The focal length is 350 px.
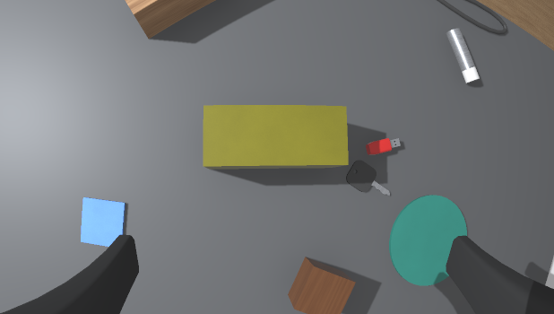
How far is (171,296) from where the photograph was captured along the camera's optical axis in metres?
0.325

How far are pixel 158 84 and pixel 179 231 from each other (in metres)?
0.150

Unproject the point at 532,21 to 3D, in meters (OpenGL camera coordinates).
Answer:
(1.155, 0.627, -1.225)

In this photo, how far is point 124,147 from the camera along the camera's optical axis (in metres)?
0.331

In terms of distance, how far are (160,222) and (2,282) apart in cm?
21.9

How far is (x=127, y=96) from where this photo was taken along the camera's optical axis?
0.335m

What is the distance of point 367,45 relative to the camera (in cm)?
36.7

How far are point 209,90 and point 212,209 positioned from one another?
0.119 meters

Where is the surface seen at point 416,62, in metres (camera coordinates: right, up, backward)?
(0.159, 0.109, -0.372)

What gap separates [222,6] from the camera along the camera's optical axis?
35.2 centimetres

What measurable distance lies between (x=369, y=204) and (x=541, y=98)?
0.310 m

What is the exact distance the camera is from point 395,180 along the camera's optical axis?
359 mm

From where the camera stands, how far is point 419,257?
35.2cm

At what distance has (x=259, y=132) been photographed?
28.6 centimetres
